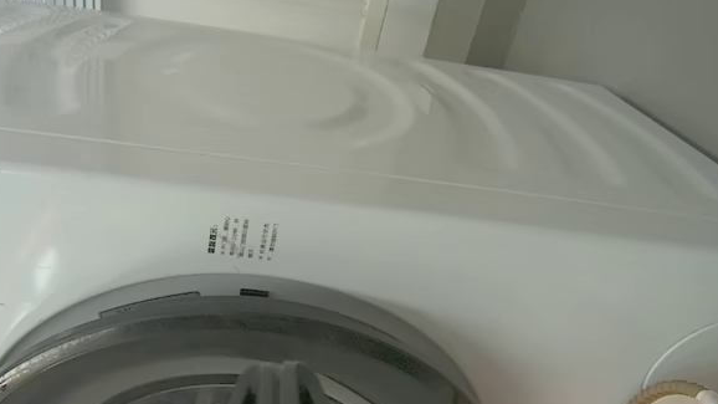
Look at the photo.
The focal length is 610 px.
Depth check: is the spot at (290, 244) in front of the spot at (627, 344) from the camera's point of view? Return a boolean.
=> True
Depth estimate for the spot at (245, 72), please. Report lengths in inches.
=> Around 23.1 inches
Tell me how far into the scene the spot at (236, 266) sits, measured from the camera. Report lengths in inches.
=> Around 16.0 inches
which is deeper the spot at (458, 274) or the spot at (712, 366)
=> The spot at (712, 366)
